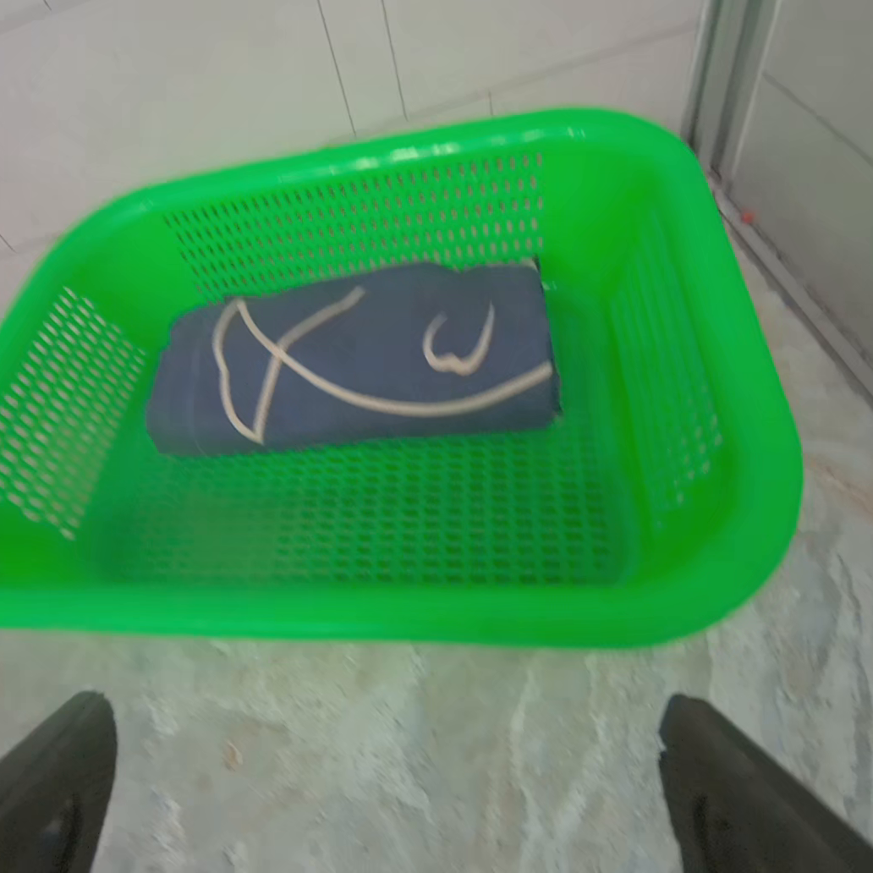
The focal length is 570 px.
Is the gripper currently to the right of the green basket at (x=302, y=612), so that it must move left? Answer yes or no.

yes

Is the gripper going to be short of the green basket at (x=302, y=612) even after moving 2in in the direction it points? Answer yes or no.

yes

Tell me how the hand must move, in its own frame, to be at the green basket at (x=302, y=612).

left 1.3in, down 2.7in and forward 3.3in

